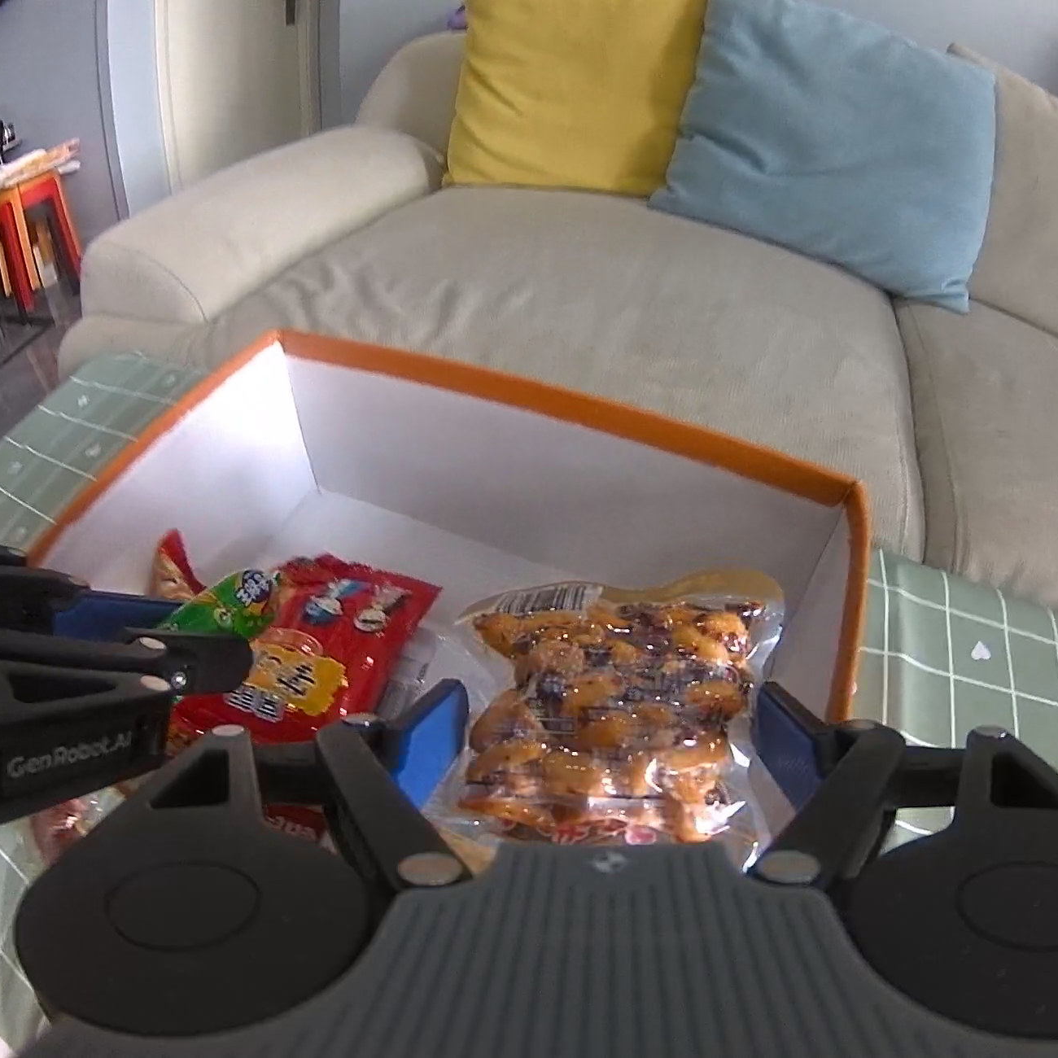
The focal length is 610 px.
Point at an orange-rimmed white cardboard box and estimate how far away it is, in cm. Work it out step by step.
Location: (478, 483)
Edges: (428, 672), (507, 375)
Span in the image = sqrt((507 - 428)**2 + (672 - 375)**2) = 307 px
Real span ~ 13.7 cm
Depth = focal length * real span / span in the image = 610 * 13.7 / 307 = 27.2 cm
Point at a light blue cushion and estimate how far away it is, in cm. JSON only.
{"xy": [839, 141], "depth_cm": 59.3}
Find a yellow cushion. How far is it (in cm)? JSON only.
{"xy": [572, 93], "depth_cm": 69.1}
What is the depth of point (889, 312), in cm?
63.2
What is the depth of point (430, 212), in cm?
67.8
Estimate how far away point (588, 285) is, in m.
0.539
